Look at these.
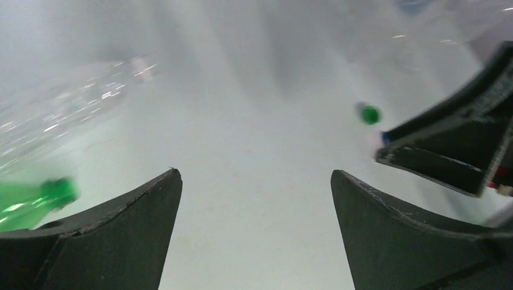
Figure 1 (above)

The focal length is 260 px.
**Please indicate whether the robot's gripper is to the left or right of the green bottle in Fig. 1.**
right

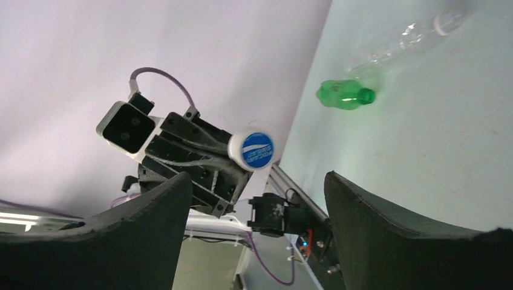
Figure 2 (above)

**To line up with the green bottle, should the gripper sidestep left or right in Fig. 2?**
right

